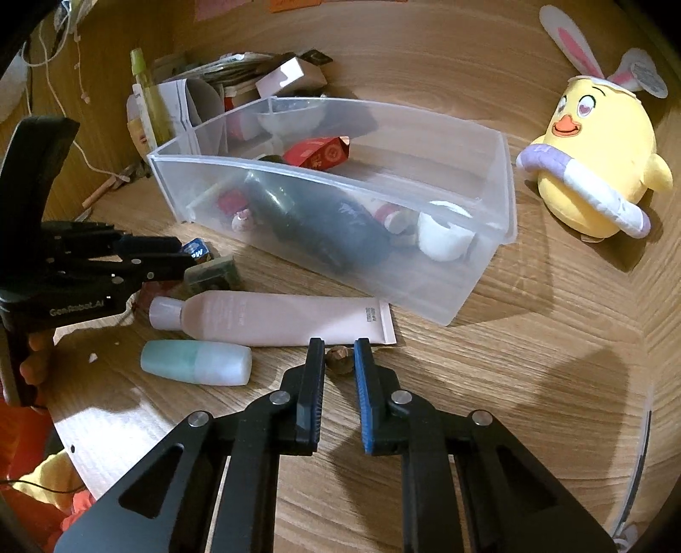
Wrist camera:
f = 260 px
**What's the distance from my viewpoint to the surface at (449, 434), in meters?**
0.062 m or so.

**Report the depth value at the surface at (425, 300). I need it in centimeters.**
About 13.3 cm.

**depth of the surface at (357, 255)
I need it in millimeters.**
I'd say 135 mm.

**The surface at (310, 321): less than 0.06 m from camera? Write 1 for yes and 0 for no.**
0

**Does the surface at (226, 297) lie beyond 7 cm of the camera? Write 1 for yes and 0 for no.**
1

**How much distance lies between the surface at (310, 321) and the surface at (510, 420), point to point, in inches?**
approx 4.8 in

